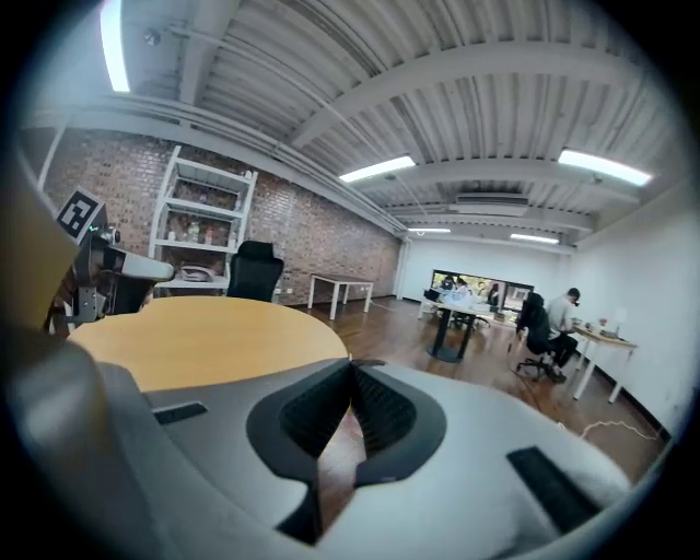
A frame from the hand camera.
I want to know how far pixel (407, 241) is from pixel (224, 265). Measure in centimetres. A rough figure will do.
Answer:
482
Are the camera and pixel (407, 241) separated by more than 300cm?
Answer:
yep
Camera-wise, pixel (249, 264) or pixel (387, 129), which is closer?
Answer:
pixel (249, 264)
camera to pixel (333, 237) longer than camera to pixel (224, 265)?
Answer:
yep
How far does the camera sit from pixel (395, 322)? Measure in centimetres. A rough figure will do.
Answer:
299
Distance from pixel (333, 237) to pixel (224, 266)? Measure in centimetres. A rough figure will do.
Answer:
205
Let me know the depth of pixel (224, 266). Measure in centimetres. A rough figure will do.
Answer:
190
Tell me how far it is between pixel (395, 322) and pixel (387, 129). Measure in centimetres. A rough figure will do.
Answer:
302
